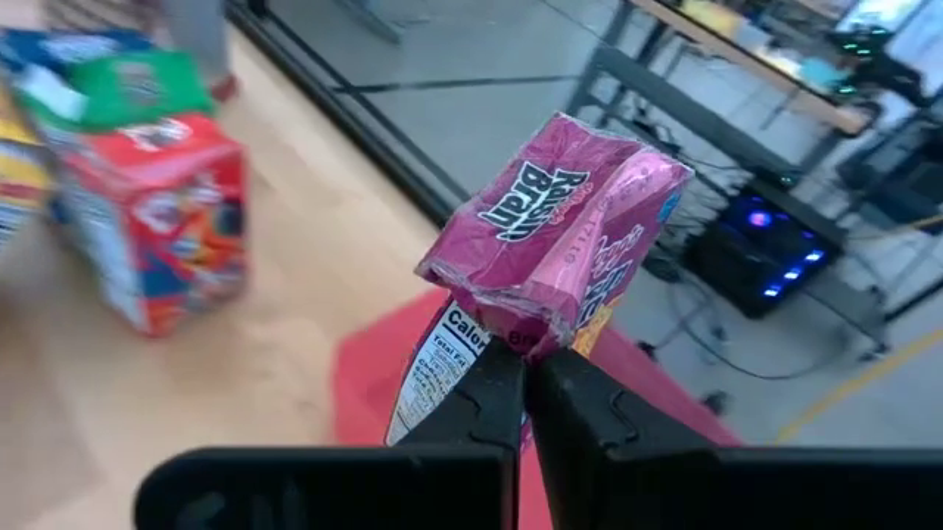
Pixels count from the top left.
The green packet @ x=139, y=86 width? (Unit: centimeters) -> around 3.4 cm
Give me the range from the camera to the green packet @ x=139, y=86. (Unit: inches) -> around 9.7 in
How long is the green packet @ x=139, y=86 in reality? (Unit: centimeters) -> around 5.6 cm
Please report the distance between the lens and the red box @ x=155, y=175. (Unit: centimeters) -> around 22.8 cm
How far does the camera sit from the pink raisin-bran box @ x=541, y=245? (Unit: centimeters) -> around 9.8 cm
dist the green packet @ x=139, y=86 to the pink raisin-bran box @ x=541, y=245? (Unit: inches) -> around 10.1 in
